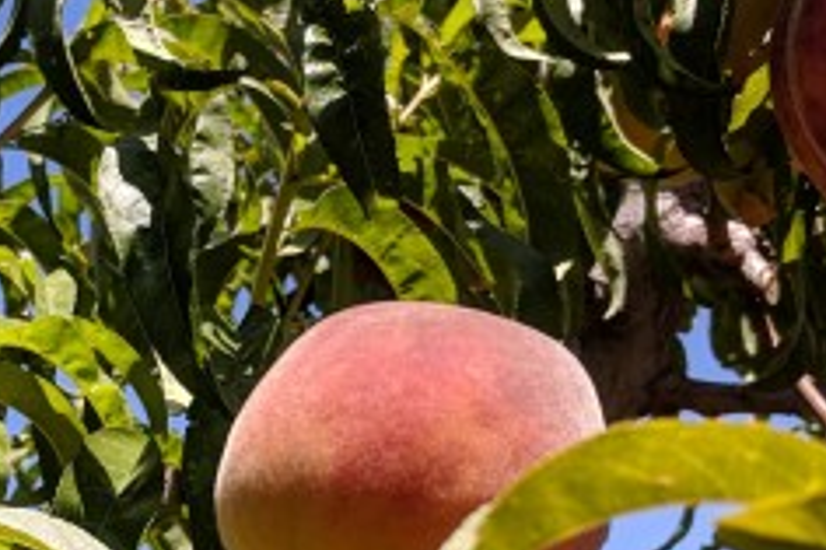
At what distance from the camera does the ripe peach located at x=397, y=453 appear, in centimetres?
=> roughly 64.6cm
